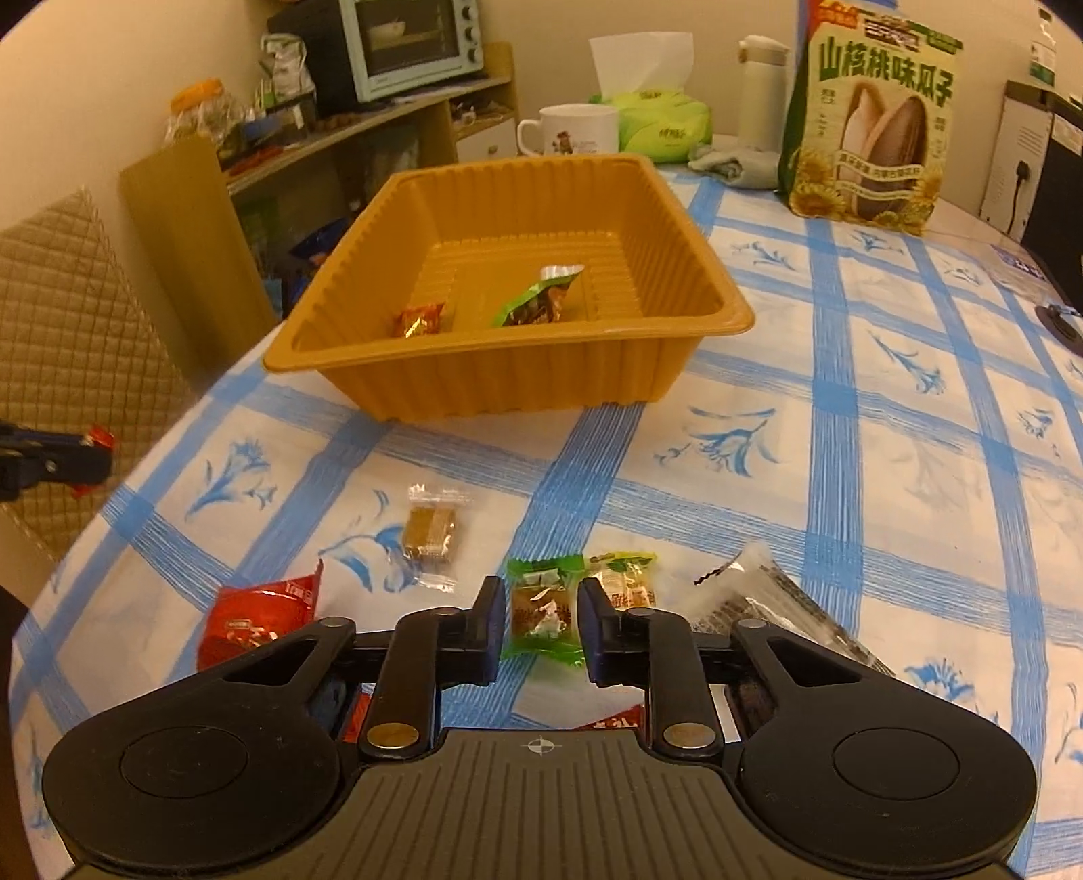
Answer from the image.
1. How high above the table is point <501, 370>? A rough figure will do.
~4 centimeters.
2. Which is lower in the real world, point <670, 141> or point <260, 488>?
Point <260, 488>.
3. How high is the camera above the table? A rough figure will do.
~18 centimeters.
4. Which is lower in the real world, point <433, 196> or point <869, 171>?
Point <433, 196>.
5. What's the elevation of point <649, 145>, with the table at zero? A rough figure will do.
~3 centimeters.
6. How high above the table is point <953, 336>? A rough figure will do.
~0 centimeters.
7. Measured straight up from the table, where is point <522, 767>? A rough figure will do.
~12 centimeters.
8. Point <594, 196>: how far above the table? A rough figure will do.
~3 centimeters.
